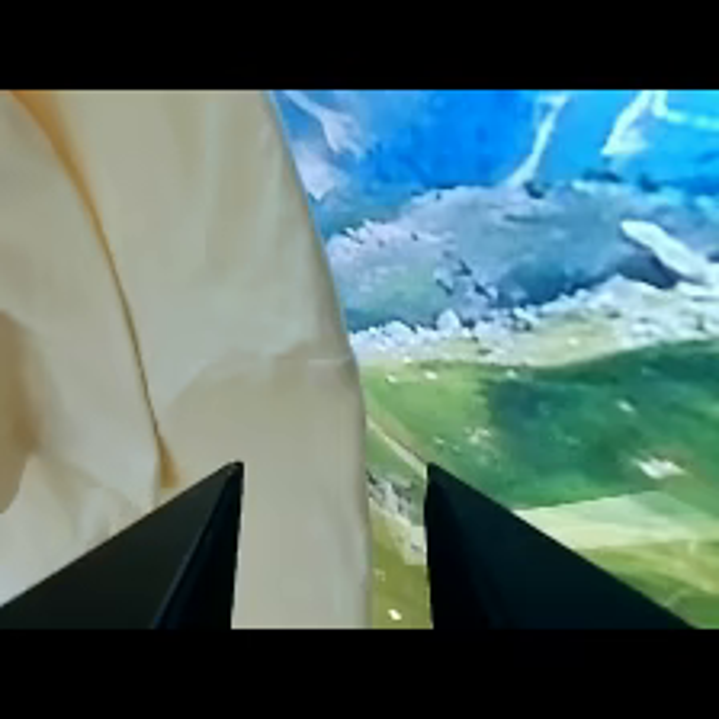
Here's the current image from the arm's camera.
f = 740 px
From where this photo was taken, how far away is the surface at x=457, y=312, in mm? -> 197 mm
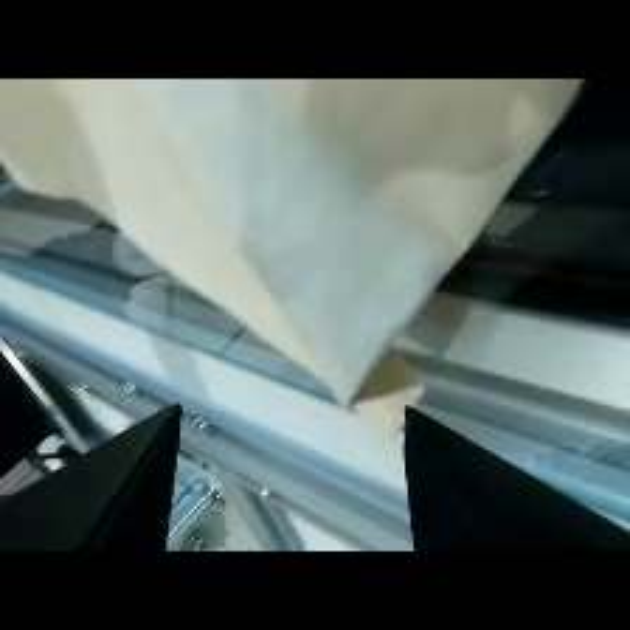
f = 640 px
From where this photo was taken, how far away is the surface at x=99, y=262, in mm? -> 358 mm
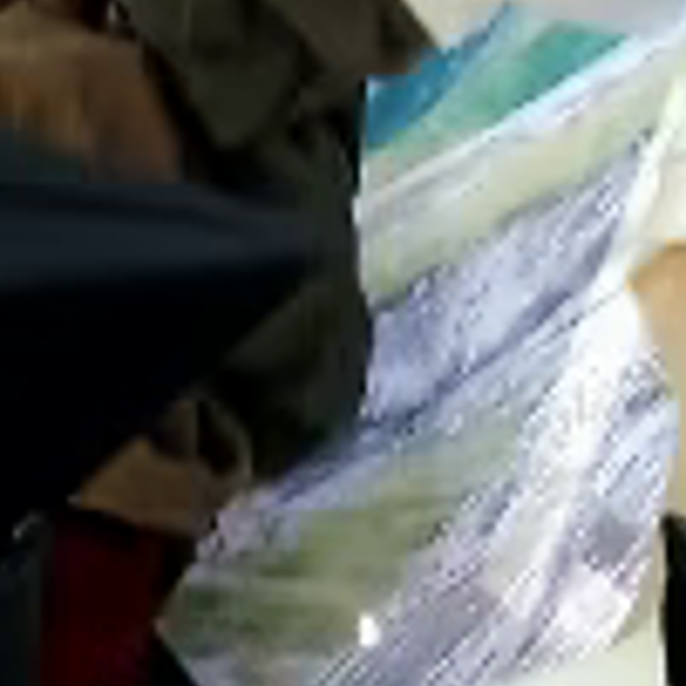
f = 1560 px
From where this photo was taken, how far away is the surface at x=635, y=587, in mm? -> 445 mm
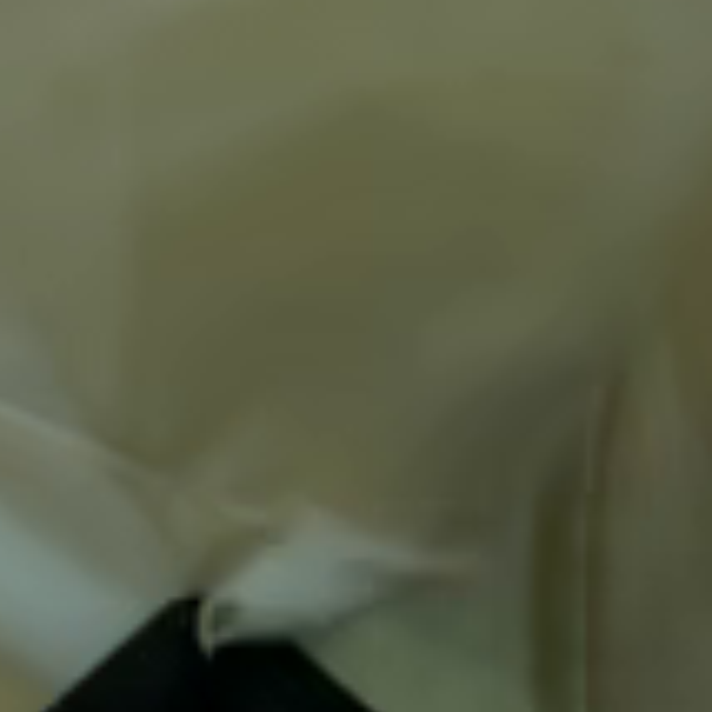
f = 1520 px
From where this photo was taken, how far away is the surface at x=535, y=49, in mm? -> 195 mm
